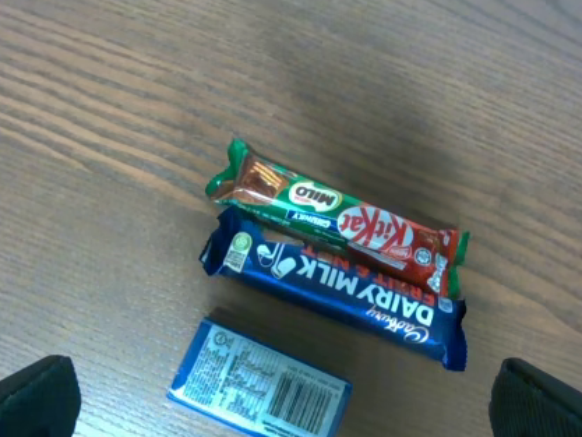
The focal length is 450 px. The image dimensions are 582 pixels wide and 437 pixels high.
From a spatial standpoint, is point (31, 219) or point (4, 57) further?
point (4, 57)

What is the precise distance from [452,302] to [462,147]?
3.97 inches

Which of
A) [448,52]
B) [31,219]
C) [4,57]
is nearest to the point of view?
[31,219]

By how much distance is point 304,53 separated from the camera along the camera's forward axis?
11.19 inches

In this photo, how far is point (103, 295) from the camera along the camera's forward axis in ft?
0.736

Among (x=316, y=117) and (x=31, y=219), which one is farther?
(x=316, y=117)

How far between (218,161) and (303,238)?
2.60 inches

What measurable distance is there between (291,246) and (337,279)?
0.028 m

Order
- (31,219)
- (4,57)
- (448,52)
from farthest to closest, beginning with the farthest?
(448,52) > (4,57) > (31,219)

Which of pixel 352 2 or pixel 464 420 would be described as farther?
pixel 352 2

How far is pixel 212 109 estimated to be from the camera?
263mm

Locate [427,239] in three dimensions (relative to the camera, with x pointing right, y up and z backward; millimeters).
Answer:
(71, -11, -239)

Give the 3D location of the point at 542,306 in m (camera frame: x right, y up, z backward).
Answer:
(0.143, -0.050, -0.259)

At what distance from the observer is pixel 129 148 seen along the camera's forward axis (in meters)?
0.249

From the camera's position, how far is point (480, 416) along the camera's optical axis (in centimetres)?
23.6

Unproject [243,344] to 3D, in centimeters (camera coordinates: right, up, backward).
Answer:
(-2.2, -5.7, -20.7)

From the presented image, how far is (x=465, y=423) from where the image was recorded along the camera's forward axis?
0.766ft

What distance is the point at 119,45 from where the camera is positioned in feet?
0.874

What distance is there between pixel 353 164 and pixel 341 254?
60mm

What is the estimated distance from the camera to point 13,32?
0.258m

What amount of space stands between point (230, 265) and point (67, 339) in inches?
3.41

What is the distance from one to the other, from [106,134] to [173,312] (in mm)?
105

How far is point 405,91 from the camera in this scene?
287 millimetres
